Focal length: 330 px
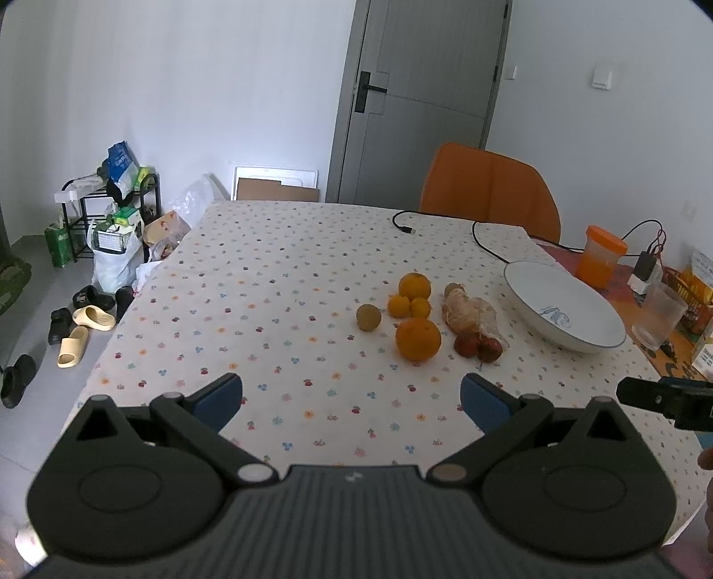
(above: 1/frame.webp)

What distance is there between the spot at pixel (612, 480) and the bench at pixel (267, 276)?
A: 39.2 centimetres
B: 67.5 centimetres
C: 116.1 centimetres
A
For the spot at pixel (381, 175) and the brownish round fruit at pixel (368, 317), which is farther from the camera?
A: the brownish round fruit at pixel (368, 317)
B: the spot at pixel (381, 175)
B
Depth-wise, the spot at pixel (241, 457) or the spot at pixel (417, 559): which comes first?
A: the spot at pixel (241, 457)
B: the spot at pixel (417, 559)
B
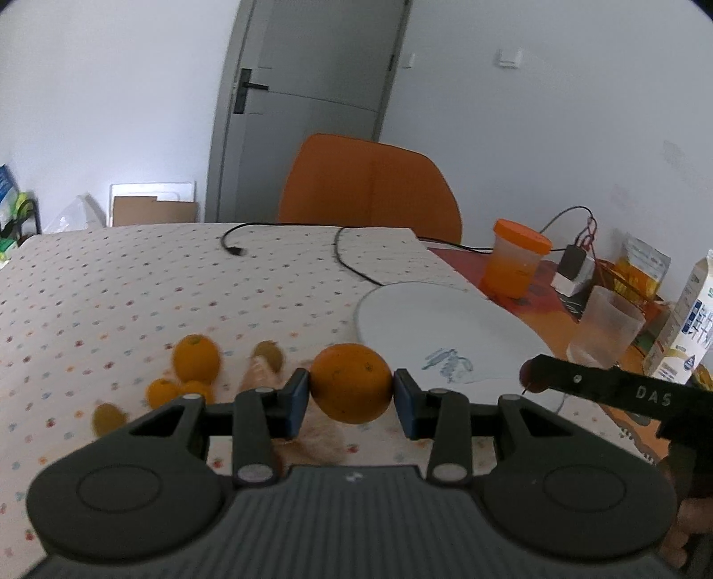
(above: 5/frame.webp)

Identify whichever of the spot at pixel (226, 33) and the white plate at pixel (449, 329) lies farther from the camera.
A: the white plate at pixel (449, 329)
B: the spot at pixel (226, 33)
B
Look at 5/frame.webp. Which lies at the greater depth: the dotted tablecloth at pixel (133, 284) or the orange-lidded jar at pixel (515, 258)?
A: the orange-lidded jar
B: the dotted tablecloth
A
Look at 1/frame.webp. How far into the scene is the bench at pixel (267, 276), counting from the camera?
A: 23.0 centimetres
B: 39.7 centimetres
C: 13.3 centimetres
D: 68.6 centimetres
B
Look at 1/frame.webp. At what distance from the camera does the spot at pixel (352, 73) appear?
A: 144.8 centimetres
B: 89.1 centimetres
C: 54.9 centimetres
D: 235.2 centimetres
A
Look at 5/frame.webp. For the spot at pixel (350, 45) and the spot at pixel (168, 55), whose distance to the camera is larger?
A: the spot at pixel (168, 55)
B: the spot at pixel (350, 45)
B
